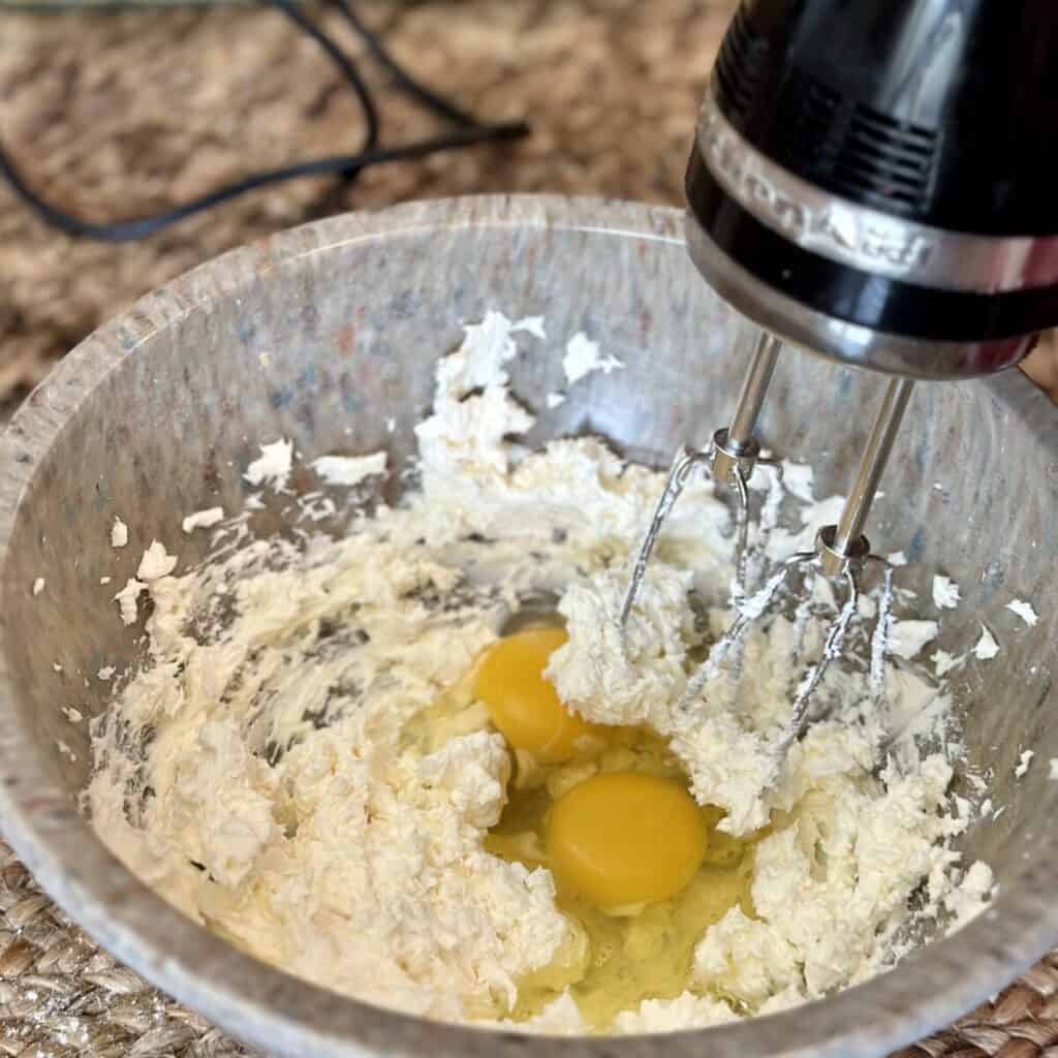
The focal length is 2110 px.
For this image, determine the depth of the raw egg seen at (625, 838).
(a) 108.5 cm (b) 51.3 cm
b
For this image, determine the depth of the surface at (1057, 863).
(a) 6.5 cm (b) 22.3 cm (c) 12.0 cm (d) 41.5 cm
d
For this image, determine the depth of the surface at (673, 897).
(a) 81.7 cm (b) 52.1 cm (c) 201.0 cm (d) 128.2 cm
b
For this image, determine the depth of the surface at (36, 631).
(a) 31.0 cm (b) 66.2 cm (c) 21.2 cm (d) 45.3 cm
d
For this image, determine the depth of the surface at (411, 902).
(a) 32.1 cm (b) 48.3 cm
b
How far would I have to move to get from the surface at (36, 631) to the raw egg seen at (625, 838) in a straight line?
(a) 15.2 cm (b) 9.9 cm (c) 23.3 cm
a
